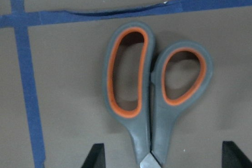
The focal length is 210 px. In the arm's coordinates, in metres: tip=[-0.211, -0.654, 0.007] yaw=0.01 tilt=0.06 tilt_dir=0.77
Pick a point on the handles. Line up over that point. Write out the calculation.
Handles: pixel (157, 103)
Going straight down, the gripper lands at: (162, 148)
Offset right in the picture ≈ -0.004 m
Offset up in the picture ≈ 0.036 m
Picture right, in the arm's axes = (cos(yaw), sin(yaw)) = (cos(0.01), sin(0.01)) = (1.000, 0.010)
Picture up, in the arm's axes = (-sin(yaw), cos(yaw)) = (-0.010, 1.000)
Move = offset right × picture right + offset up × picture up = -0.004 × (1.000, 0.010) + 0.036 × (-0.010, 1.000) = (-0.004, 0.036) m
Target = tip + move = (-0.211, -0.654) + (-0.004, 0.036) = (-0.215, -0.618) m
Distance to move = √((-0.004)² + 0.036²) = 0.036 m
Lined up before moving (within 0.02 m)? 0.036 ≥ 0.02, so no
